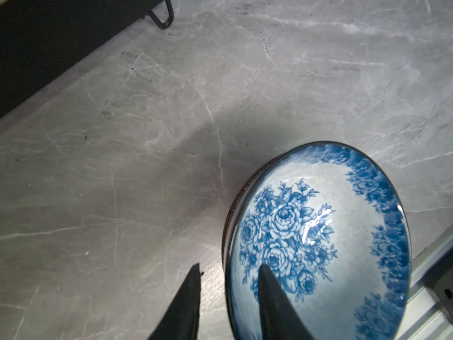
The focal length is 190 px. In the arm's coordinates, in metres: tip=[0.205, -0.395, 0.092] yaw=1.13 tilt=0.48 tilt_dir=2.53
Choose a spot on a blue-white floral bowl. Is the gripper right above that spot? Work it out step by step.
Blue-white floral bowl: pixel (315, 220)
Where the gripper would land: (229, 276)
Gap right in the picture ~ 0.071 m
Gap up in the picture ~ 0.011 m
Picture right, in the arm's axes = (cos(yaw), sin(yaw)) = (cos(1.13), sin(1.13)) = (0.427, 0.904)
Picture up, in the arm's axes = (-sin(yaw), cos(yaw)) = (-0.904, 0.427)
Move = gap right * picture right + gap up * picture up = 0.071 * (0.427, 0.904) + 0.011 * (-0.904, 0.427) = (0.020, 0.069) m
Goal = tip + move = (0.205, -0.395) + (0.020, 0.069) = (0.225, -0.326) m
Distance to move = sqrt(0.020**2 + 0.069**2) = 0.072 m
Lined up (within 0.02 m)? 0.072 >= 0.02, so no
